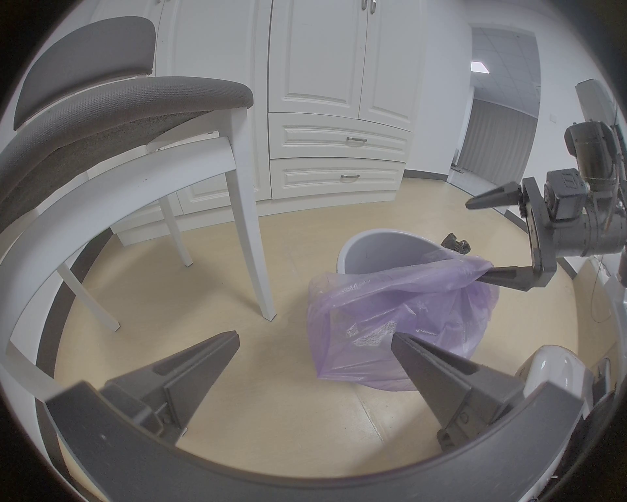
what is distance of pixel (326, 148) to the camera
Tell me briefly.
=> 66.9 centimetres or so.
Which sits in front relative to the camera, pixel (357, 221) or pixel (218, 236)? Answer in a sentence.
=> The closer one is pixel (218, 236).
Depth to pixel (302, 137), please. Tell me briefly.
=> 60.3 centimetres or so.
